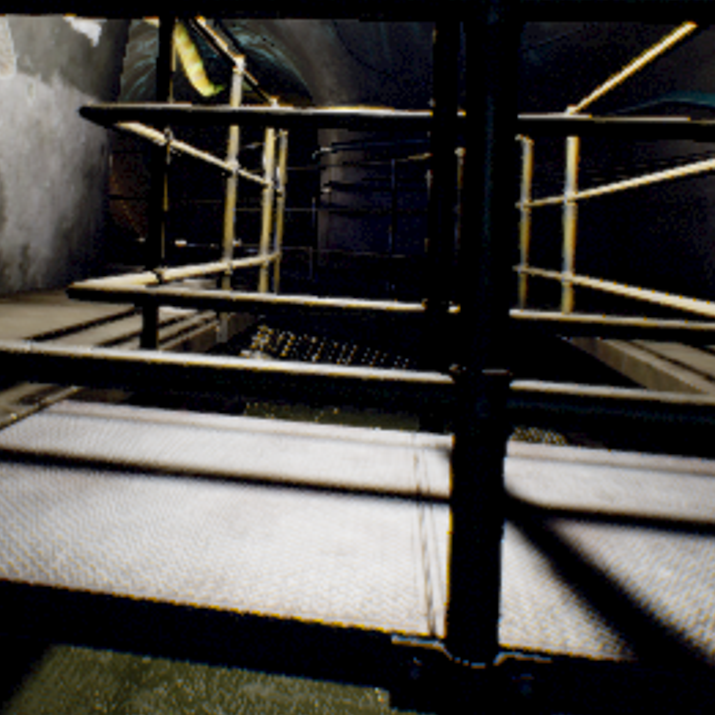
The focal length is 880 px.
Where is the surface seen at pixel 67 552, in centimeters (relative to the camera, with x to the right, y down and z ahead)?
(-40, 26, 122)

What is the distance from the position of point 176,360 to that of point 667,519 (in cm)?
97

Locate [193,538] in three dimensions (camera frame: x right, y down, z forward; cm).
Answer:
(-24, 25, 133)

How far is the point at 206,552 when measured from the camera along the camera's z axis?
4.20 ft

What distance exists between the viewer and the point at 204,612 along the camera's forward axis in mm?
1113

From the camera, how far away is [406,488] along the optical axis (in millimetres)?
1682

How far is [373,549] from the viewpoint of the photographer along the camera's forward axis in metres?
1.36

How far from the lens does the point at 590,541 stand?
58.8 inches

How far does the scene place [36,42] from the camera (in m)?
4.76

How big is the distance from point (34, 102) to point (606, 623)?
15.3 feet

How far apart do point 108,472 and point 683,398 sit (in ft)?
3.27

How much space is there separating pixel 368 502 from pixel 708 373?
229cm

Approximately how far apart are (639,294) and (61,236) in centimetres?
368

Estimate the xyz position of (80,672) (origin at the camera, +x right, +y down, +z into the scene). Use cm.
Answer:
(-81, 88, 268)

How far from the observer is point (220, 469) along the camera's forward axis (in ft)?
5.55

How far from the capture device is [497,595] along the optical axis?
3.52 ft

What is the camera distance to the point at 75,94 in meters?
5.54

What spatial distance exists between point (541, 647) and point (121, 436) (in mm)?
1046
